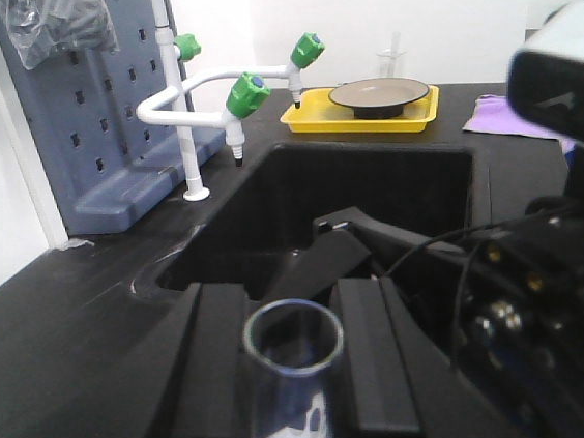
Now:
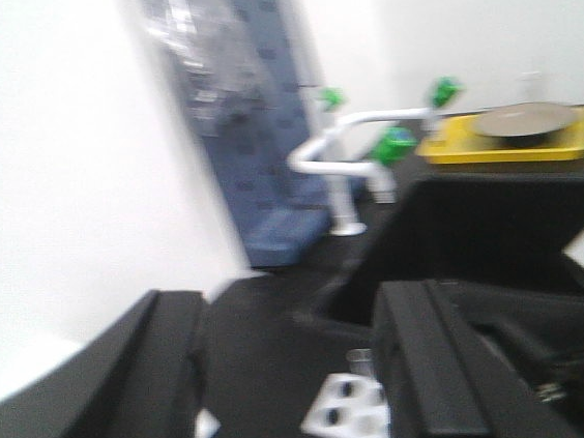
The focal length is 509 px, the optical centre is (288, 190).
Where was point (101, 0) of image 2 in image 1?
out of view
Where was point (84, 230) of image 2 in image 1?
out of view
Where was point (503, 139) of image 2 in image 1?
[358, 109]
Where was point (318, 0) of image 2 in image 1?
out of view
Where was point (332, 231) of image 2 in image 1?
[176, 195]
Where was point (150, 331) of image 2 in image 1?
on the gripper
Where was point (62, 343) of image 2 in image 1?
out of view
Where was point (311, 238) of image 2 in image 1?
[152, 202]
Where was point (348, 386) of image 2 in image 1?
hidden
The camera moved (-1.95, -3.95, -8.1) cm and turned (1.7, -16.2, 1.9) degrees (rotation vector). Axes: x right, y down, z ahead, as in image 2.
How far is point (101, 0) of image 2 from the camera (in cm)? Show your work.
Match in image 1: out of view, so can't triangulate
Depth ≈ 71.9 cm
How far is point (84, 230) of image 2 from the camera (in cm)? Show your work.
Match in image 1: out of view, so can't triangulate
Depth ≈ 69.0 cm
